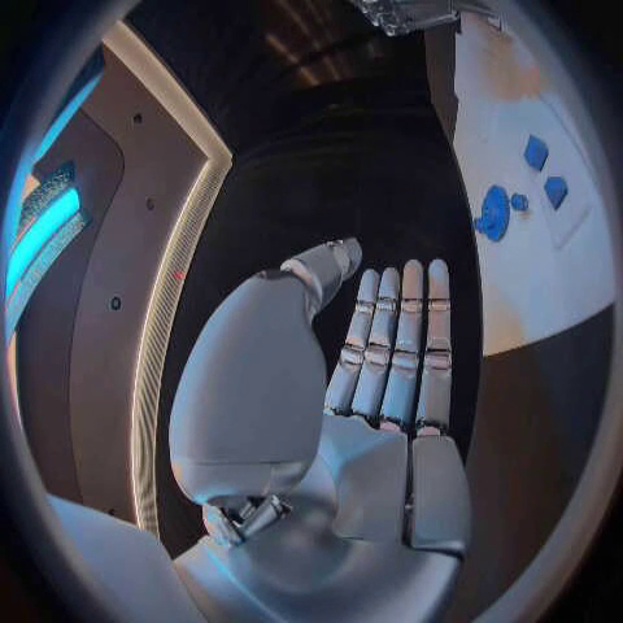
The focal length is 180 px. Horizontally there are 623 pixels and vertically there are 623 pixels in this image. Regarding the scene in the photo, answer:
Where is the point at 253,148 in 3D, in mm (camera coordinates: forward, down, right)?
(1260, -1163, -531)

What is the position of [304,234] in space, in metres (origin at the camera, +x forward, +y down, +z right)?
(0.788, -0.287, -0.041)

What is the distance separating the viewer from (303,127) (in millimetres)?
1034

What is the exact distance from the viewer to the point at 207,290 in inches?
39.59

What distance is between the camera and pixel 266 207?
3.122ft

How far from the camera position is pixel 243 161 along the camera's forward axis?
126.8 cm

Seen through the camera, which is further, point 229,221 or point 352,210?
point 229,221

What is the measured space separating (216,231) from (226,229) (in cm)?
13.1

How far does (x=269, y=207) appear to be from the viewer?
940 millimetres

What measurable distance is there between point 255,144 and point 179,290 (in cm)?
121.1

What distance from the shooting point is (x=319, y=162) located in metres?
0.865

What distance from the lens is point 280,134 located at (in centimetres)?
112.9

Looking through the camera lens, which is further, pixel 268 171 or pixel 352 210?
pixel 268 171

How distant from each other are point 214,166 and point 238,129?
1.181 feet

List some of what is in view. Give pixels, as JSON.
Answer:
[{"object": "board", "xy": [545, 287]}, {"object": "gear", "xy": [493, 212]}]

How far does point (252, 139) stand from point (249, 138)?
0.098ft

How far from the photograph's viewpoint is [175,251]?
1.112 metres

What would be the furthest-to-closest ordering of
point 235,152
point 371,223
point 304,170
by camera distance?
point 235,152 → point 304,170 → point 371,223
